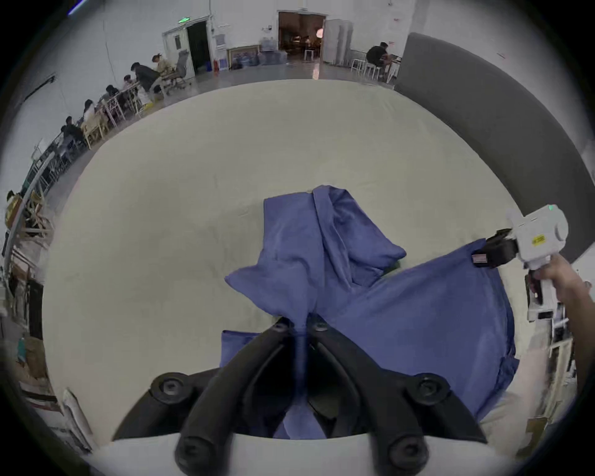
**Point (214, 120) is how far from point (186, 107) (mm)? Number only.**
335

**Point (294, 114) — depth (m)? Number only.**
0.451

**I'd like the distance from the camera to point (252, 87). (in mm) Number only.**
627

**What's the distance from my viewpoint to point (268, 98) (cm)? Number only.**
53.0

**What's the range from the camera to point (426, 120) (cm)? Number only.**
57.0

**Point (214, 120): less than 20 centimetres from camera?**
no

